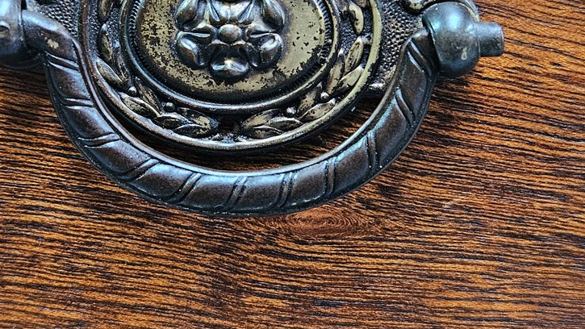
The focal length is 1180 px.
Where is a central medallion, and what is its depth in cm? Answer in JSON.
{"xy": [230, 22], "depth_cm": 19.3}
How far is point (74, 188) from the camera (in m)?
0.208
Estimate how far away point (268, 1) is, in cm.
19.5
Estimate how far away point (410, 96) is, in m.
0.197
